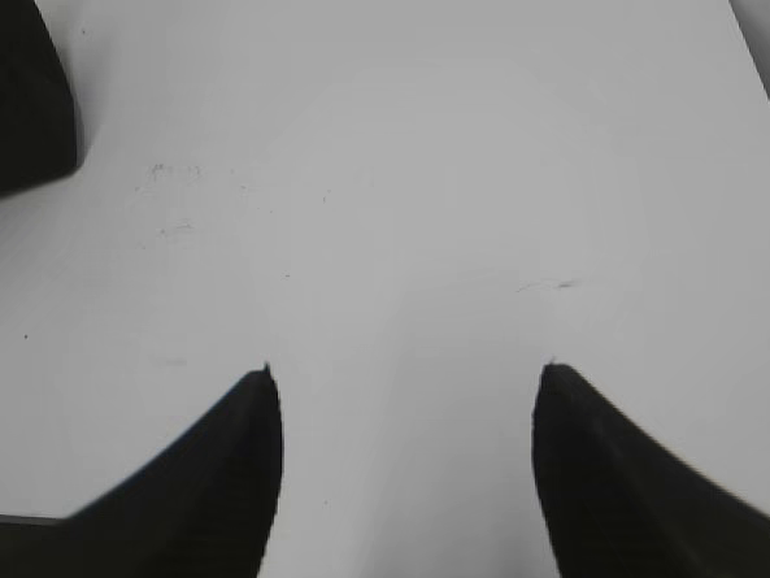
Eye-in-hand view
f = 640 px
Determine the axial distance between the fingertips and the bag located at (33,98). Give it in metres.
Moving straight along its axis, the tool tip reaches the level of the bag located at (33,98) after 0.314 metres.
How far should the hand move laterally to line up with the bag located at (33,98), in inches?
With respect to the gripper tips, the lateral displacement of the bag located at (33,98) is 8.9 inches left.
